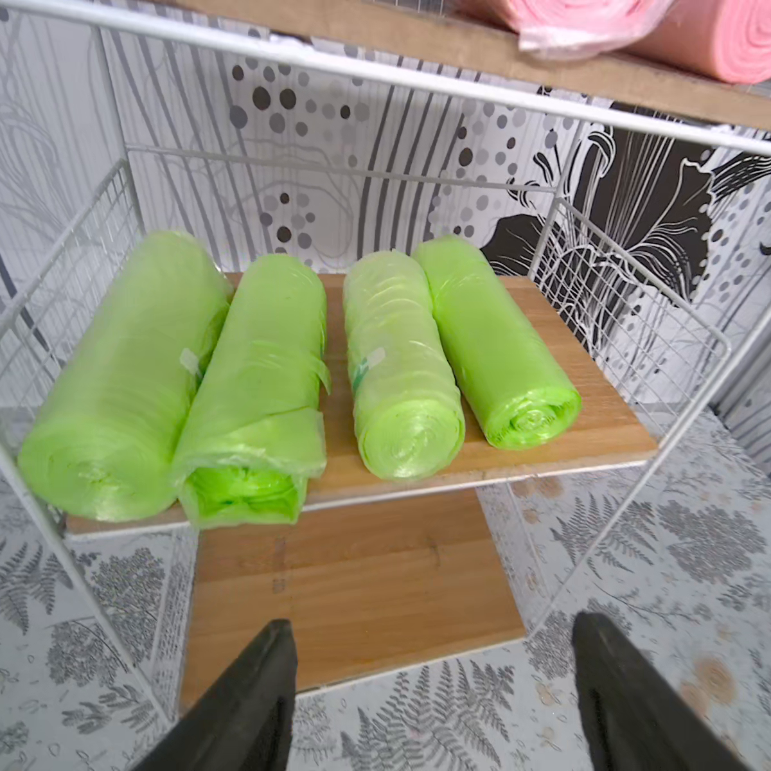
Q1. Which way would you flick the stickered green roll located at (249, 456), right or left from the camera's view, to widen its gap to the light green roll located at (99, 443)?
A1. Right.

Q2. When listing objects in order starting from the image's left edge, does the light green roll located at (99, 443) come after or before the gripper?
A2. Before.

